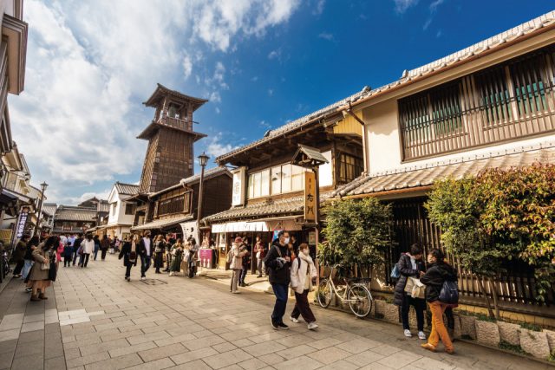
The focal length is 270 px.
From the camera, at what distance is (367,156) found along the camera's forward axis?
33.6ft

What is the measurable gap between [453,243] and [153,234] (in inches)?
1138

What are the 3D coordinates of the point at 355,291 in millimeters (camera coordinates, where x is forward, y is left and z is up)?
(7355, -2147, -2950)

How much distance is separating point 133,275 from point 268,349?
11.2m

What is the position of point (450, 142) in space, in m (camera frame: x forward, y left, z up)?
(8.30, -5.40, 1.33)

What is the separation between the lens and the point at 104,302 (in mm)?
7703

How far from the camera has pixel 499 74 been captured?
757 centimetres

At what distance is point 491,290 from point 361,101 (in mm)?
6781

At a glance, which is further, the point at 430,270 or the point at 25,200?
the point at 25,200

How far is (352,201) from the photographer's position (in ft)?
25.8

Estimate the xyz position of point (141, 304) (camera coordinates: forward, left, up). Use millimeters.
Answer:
(7629, 3893, -3433)

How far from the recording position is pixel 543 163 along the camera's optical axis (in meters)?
5.46

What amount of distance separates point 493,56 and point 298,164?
6378mm

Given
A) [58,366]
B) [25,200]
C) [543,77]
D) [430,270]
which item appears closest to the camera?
[58,366]

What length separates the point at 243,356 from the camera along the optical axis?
4430 millimetres

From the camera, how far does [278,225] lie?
40.0 feet

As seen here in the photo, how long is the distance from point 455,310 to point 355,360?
3.96 metres

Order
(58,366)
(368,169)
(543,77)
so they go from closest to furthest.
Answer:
1. (58,366)
2. (543,77)
3. (368,169)

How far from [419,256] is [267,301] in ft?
16.9

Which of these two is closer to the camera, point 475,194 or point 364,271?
point 475,194

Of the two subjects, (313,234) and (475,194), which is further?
(313,234)

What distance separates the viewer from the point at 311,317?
5.94 meters

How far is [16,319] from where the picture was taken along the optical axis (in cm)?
611
